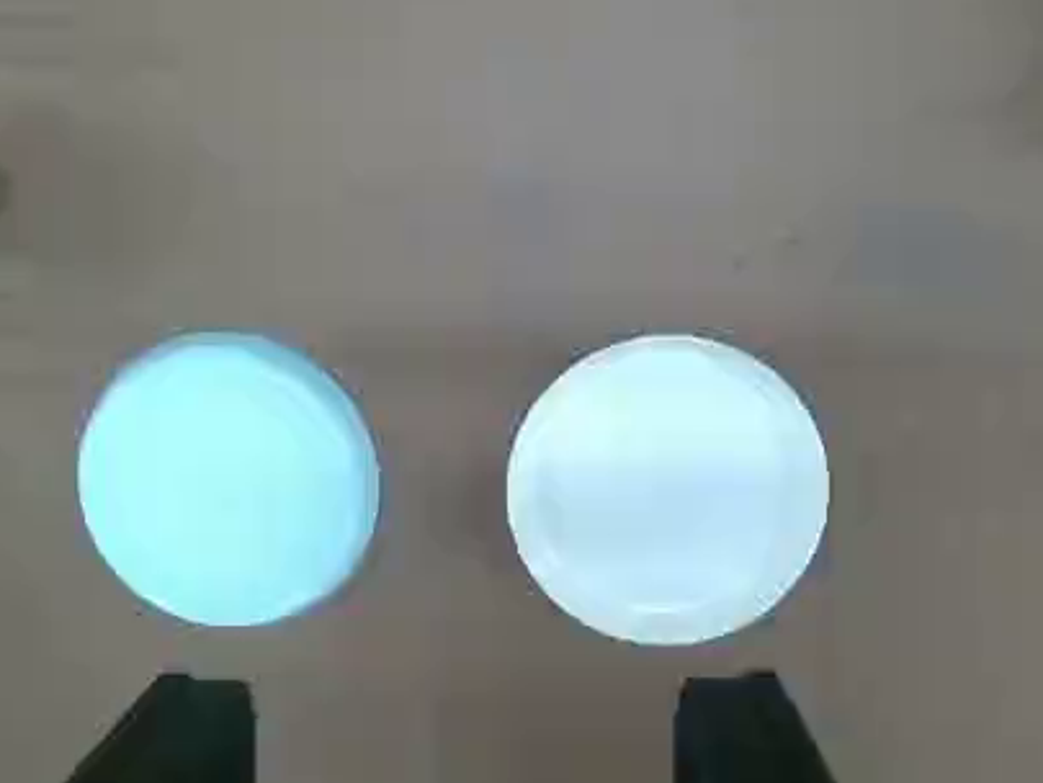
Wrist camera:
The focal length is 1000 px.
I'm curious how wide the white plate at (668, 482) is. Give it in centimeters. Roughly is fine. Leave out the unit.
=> 18
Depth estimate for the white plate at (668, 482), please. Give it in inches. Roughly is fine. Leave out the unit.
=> 23
